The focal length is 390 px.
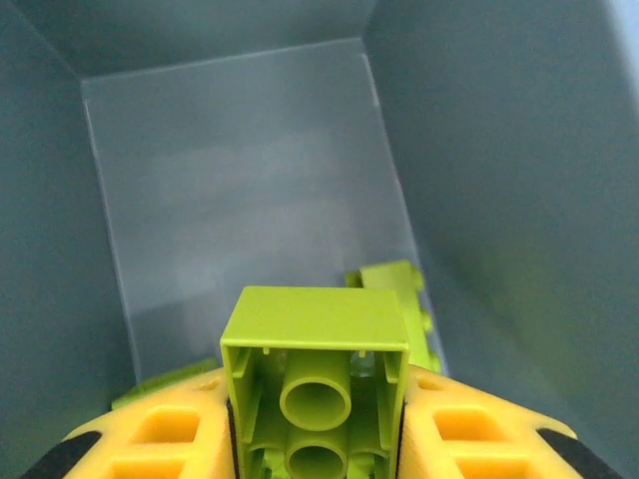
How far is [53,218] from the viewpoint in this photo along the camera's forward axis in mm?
122

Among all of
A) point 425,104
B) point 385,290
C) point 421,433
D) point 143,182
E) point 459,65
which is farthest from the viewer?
point 143,182

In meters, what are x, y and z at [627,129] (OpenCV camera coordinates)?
(0.058, -0.021, 0.072)

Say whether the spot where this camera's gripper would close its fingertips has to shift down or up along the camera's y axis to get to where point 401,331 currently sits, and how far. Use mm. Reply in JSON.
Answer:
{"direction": "up", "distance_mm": 19}

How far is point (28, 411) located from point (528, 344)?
13.2 centimetres

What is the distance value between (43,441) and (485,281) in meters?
0.132

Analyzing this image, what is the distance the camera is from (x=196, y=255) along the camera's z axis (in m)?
0.166

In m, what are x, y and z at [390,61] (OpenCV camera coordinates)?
(0.032, -0.075, 0.163)

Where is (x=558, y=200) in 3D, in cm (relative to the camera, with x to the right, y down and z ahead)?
(5.8, -1.0, 9.2)

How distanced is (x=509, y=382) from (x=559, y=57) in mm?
97

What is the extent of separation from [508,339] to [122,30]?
177mm

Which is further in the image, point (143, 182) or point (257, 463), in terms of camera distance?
point (143, 182)

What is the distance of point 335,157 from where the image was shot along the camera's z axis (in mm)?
178

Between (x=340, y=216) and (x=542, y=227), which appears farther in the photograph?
(x=340, y=216)

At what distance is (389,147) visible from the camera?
0.181m

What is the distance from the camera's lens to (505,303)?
120mm

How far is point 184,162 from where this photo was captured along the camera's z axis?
0.170m

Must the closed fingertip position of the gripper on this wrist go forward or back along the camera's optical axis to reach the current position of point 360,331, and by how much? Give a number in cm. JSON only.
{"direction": "back", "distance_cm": 2.5}

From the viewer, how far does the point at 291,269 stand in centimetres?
17.1

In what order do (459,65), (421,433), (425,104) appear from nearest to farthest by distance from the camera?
(421,433), (459,65), (425,104)

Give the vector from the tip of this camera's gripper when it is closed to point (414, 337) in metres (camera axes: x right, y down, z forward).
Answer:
(0.035, 0.000, 0.047)

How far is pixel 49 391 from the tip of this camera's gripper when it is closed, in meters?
0.070

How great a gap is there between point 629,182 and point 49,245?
14.6 cm

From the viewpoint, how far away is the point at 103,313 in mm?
141

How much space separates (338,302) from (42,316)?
0.084 m

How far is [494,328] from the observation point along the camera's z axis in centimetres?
12.9

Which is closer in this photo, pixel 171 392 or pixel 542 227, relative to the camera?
pixel 171 392
